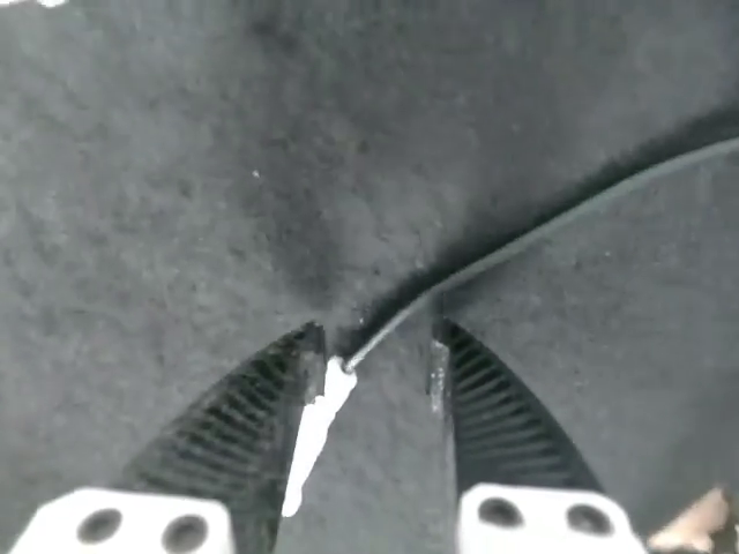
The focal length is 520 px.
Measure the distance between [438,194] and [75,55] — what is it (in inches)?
3.51

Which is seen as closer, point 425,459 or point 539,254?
point 539,254

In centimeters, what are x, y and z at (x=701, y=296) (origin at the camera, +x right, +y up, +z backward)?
(9.5, -0.5, -15.4)

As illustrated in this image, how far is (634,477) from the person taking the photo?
189mm

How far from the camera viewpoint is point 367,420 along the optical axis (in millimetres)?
169

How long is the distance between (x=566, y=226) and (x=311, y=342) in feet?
0.246

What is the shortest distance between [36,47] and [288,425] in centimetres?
9.9

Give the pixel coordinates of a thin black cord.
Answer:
(544,225)

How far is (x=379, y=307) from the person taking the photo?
151mm

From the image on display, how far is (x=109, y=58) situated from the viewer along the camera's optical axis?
115mm

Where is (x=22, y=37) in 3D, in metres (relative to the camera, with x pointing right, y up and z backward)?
(-0.078, 0.052, -0.113)

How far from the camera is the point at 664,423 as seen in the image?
0.581 feet

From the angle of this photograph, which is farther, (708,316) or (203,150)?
(708,316)

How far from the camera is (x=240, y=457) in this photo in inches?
3.59

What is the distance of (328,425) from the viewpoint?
16.9 cm

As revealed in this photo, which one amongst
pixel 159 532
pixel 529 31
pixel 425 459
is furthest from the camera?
pixel 425 459

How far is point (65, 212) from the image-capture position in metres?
0.132

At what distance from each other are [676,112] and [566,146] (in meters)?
0.028
